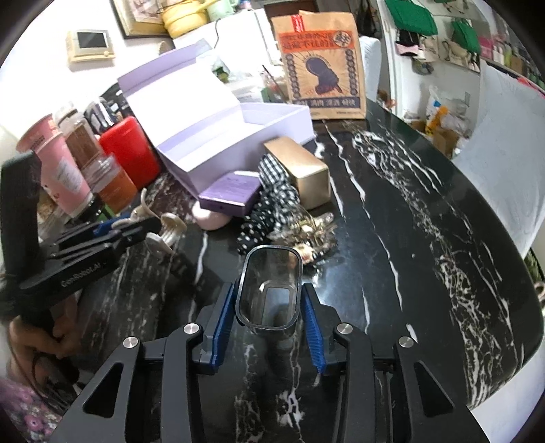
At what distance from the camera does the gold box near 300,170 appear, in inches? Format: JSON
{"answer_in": 7.6}
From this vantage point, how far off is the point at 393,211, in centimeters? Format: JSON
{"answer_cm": 19.0}
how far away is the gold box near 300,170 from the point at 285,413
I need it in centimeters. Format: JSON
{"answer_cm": 20.3}
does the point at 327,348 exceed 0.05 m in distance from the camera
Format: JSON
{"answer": true}
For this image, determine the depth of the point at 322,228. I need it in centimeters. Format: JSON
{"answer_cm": 16.9}
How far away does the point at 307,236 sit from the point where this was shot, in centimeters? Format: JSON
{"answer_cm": 16.8}
